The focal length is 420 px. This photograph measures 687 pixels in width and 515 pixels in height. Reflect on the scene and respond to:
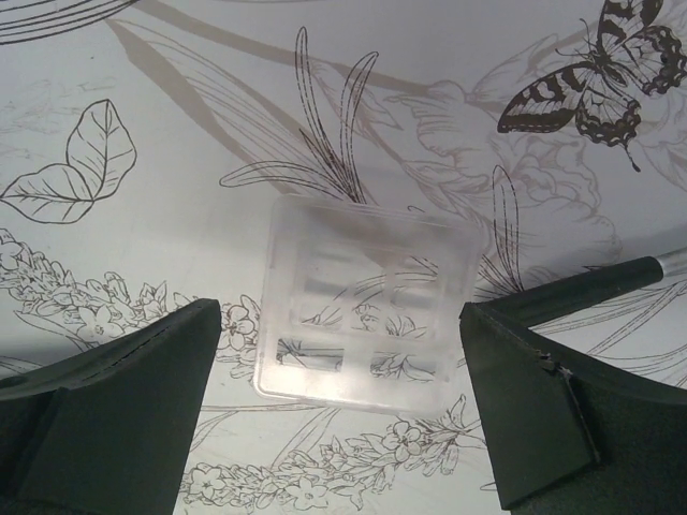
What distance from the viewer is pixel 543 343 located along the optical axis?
0.334 feet

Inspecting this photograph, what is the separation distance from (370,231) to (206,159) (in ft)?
0.252

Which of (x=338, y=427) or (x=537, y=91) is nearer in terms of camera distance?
(x=537, y=91)

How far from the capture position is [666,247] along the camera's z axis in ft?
0.622

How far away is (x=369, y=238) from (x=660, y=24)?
0.148m

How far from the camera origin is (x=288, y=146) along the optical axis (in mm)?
178

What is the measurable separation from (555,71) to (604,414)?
15.5cm

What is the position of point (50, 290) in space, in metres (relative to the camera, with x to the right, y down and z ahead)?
(-0.135, 0.014, 0.190)

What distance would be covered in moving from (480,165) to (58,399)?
0.549ft

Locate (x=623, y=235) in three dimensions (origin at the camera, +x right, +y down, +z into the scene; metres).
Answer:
(0.125, -0.011, 0.189)

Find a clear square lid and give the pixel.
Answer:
[371,305]

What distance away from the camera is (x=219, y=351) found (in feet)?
0.646

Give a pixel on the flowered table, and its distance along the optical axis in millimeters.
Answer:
(162, 64), 171 millimeters

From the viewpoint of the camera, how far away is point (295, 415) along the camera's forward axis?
20.4cm

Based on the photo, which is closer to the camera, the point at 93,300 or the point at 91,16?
the point at 91,16

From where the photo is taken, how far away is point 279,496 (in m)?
0.214

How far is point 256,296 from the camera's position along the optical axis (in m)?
0.192

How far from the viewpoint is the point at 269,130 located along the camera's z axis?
177 millimetres
